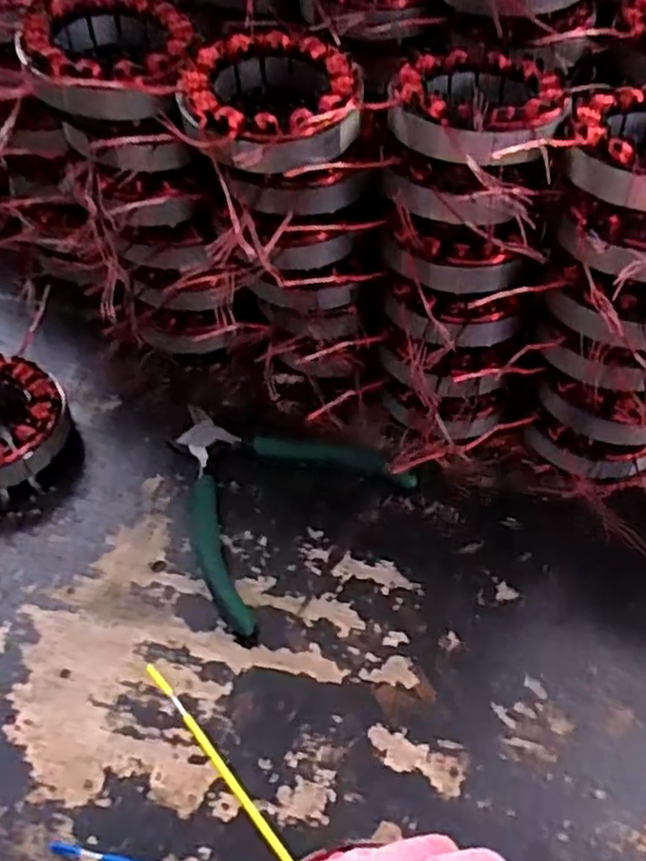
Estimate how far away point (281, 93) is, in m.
0.338
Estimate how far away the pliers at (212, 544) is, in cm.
41.7
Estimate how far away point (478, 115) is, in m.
0.343
